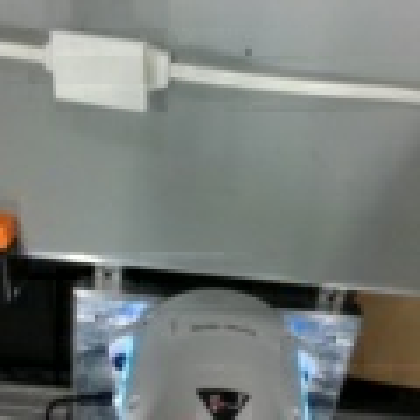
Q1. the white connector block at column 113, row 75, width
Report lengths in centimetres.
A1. 2.9 cm

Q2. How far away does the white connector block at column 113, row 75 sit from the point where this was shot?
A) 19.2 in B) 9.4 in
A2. B) 9.4 in

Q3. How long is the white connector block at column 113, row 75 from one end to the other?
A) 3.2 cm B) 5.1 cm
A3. B) 5.1 cm

